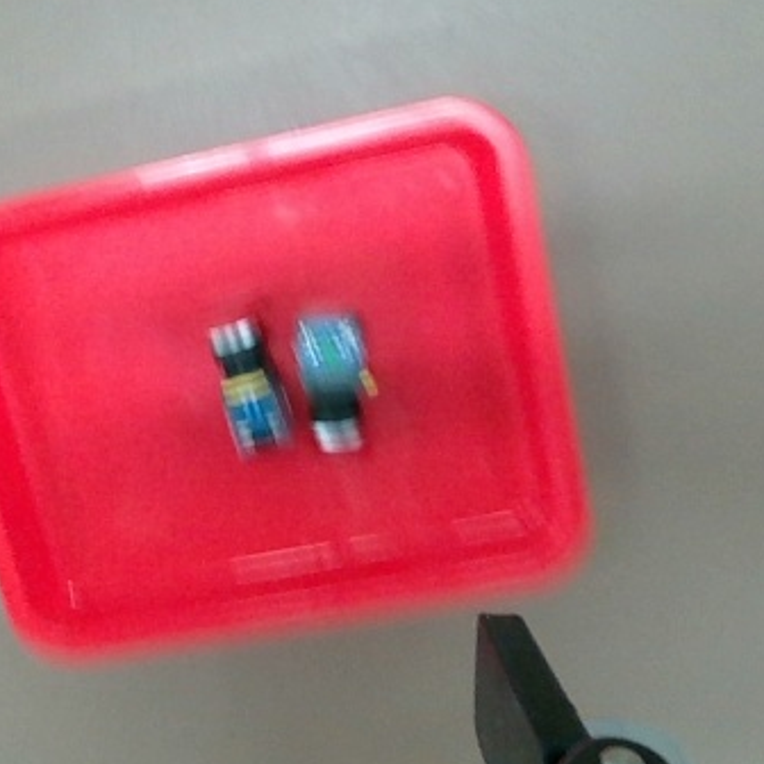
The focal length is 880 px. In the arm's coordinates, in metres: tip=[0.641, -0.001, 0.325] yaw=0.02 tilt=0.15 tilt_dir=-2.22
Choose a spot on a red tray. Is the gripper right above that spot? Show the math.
Red tray: pixel (69, 303)
Spot straight below the gripper: (313, 289)
Gap right in the picture ≈ -0.138 m
Gap up in the picture ≈ -0.007 m
Picture right, in the arm's axes = (cos(yaw), sin(yaw)) = (cos(0.02), sin(0.02)) = (1.000, 0.020)
Picture up, in the arm's axes = (-sin(yaw), cos(yaw)) = (-0.020, 1.000)
Move = gap right × picture right + gap up × picture up = -0.138 × (1.000, 0.020) + (-0.007) × (-0.020, 1.000) = (-0.138, -0.010) m
Goal = tip + move = (0.641, -0.001) + (-0.138, -0.010) = (0.503, -0.011) m
Length of the move = √((-0.138)² + (-0.010)²) = 0.138 m
Lined up (within 0.02 m)? 0.138 ≥ 0.02, so no
